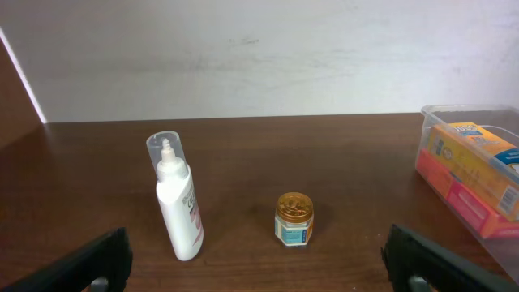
(1) Along the gripper's forward direction, how far do the fingertips have left to the container near (467, 157)? [inches]
Solution: 8.0 in
